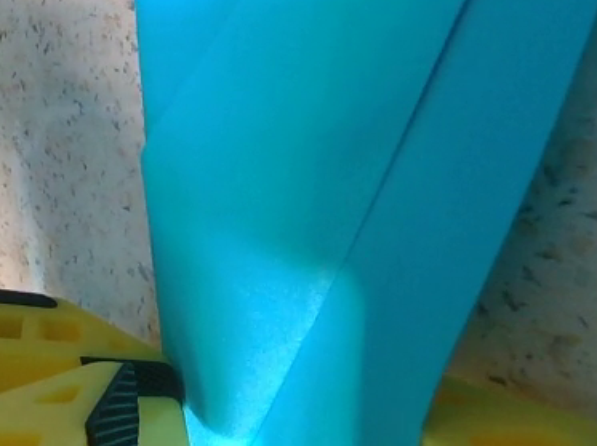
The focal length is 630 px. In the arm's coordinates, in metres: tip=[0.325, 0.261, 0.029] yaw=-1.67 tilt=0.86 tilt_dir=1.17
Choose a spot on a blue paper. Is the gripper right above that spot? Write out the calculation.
Blue paper: at (344, 143)
Going straight down, the gripper lands at: (312, 359)
Gap right in the image ≈ 0.005 m
Gap up in the image ≈ 0.037 m
Image right, in the arm's axes = (cos(yaw), sin(yaw)) = (cos(-1.67), sin(-1.67)) = (-0.099, -0.995)
Image up, in the arm's axes = (-sin(yaw), cos(yaw)) = (0.995, -0.099)
Move = gap right * image right + gap up * image up = 0.005 * (-0.099, -0.995) + 0.037 * (0.995, -0.099) = (0.036, -0.009) m
New position = tip + move = (0.325, 0.261) + (0.036, -0.009) = (0.361, 0.252) m
Length of the move = sqrt(0.036^2 + (-0.009)^2) = 0.037 m
Lined up (within 0.02 m)? 0.037 >= 0.02, so no
